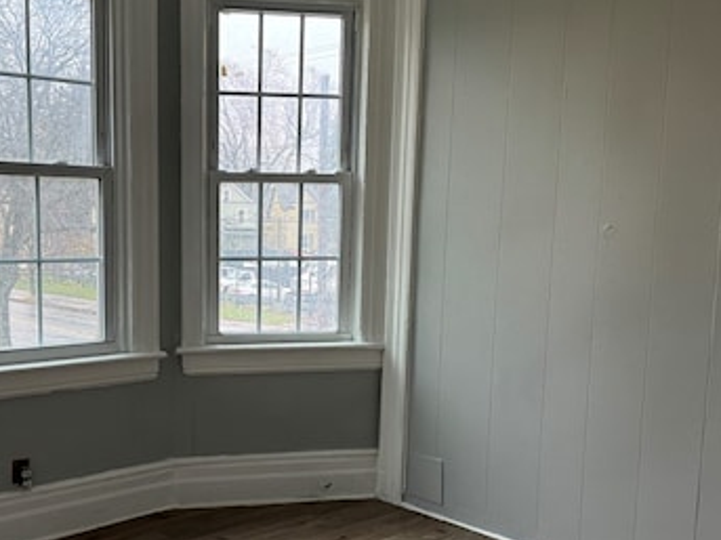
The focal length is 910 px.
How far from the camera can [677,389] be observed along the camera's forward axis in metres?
3.21

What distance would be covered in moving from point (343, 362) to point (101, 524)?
49.6 inches

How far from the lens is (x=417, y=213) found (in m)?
3.96

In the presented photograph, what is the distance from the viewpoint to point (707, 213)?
10.3 ft

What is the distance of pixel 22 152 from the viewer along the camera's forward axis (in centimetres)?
336

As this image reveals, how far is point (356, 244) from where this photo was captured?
4064 millimetres

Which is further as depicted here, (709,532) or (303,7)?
(303,7)

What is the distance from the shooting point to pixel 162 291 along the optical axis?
3.78 m

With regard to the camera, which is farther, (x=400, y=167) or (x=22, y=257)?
(x=400, y=167)

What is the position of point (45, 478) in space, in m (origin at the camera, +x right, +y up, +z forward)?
(-1.24, -0.82, 3.45)

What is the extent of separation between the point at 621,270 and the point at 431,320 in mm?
873

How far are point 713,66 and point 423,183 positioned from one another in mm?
1206

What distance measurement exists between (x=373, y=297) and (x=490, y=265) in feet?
1.93

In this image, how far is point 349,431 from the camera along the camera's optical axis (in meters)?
4.12

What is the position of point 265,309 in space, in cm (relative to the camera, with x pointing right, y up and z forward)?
(-42, -18, 400)

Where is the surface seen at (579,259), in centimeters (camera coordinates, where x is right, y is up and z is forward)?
(78, 3, 346)

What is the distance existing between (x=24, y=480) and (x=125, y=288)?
2.84 feet

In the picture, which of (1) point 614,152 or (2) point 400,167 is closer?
(1) point 614,152

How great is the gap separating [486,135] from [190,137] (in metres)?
1.19

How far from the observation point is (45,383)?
341cm

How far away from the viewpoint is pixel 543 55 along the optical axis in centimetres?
356
